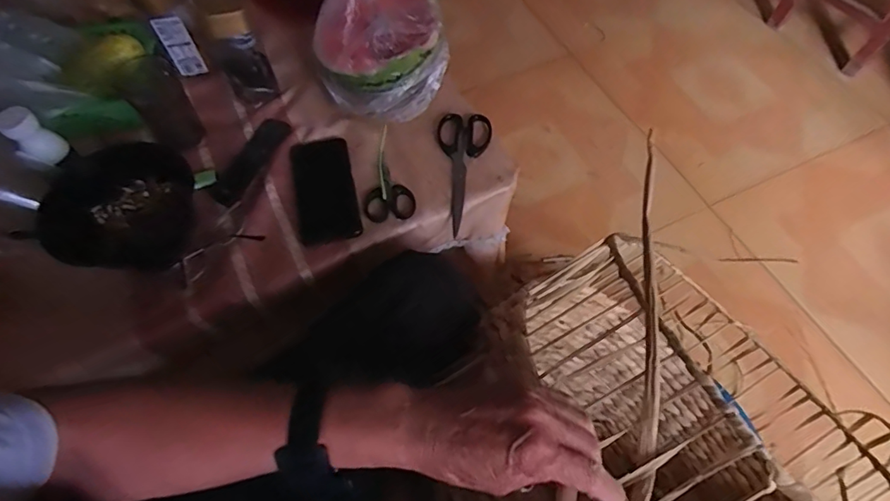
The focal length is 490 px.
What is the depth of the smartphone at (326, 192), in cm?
65.8
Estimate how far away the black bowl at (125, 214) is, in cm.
60.4
